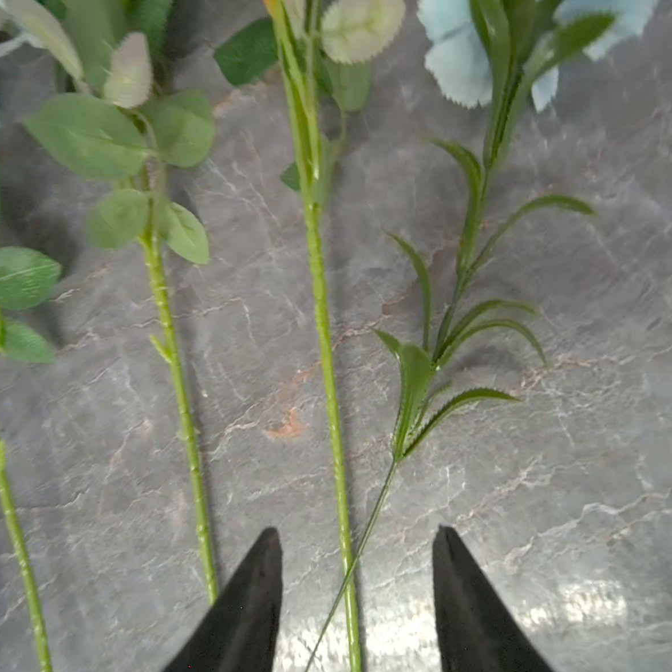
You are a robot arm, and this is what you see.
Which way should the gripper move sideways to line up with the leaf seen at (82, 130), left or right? Left
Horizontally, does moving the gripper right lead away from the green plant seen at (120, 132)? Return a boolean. True
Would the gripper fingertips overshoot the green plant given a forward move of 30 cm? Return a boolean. True
